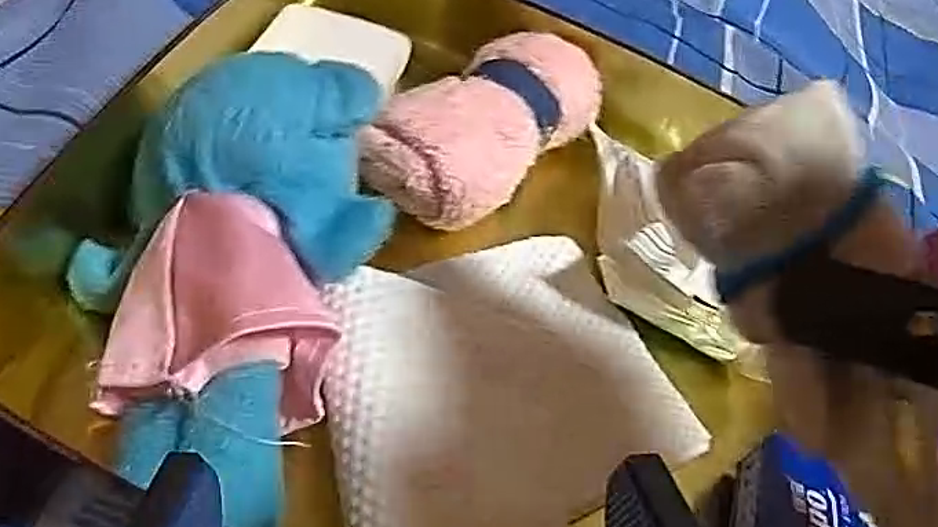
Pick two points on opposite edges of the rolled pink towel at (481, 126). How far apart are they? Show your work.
Real span ≈ 4.6 cm
Edges: (454, 76), (516, 190)
Apparent span = √((516 - 454)² + (190 - 76)²) = 130 px
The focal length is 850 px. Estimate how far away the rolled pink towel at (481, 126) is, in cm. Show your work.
Distance from the camera = focal length · real span / apparent span = 850 · 4.6 / 130 = 30.1 cm
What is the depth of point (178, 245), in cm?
21.0
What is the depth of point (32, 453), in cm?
15.2
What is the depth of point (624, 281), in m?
0.28
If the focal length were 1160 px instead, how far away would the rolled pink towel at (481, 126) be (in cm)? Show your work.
Distance from the camera = focal length · real span / apparent span = 1160 · 4.6 / 130 = 41.0 cm
